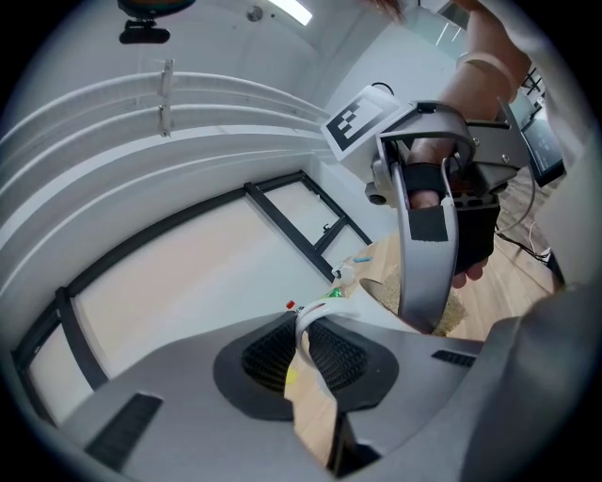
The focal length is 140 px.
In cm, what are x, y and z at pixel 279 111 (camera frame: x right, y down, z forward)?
(-19.3, -125.2, 106.8)

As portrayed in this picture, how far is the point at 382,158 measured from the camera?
79mm

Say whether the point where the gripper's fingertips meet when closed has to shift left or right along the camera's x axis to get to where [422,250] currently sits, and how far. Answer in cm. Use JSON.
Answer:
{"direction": "right", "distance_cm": 6.0}

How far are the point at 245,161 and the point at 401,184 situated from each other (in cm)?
118.7

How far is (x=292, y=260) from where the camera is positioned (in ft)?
3.773

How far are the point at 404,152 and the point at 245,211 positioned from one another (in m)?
1.228

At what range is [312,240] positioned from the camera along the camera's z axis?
133.0 cm

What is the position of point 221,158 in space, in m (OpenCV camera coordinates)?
(-0.559, -0.603, 0.856)

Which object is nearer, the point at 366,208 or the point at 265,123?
the point at 265,123

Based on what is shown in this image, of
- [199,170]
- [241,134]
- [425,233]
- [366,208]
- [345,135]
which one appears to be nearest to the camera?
[425,233]

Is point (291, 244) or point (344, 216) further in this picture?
point (344, 216)

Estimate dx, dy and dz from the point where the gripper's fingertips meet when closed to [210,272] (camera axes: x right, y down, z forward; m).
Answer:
(-0.577, 0.133, 0.700)

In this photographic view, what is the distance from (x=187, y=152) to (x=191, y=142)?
70 millimetres

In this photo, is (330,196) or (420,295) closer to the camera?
(420,295)

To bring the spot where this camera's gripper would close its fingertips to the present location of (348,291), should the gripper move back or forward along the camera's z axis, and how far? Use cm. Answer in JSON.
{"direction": "forward", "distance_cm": 45.3}

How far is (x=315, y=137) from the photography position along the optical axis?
5.127 feet

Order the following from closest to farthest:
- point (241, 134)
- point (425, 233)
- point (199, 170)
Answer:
point (425, 233) < point (199, 170) < point (241, 134)

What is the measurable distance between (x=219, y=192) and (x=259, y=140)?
0.587 metres

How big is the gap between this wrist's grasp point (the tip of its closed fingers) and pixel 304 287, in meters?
1.010

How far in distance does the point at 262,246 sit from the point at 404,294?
1.074 m

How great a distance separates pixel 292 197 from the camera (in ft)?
4.895

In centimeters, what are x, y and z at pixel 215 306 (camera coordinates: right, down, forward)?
(-49.8, 37.5, 73.5)

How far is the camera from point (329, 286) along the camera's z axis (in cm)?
119.5

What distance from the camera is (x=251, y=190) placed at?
1.213 metres

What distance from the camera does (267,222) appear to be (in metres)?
1.220

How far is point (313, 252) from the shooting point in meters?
1.216

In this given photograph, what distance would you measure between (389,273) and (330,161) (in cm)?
170.9
